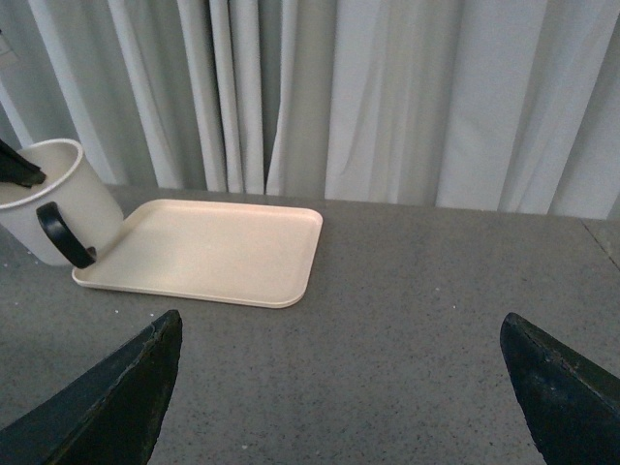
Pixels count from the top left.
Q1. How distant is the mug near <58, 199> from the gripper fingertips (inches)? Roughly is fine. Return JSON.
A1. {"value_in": 15}

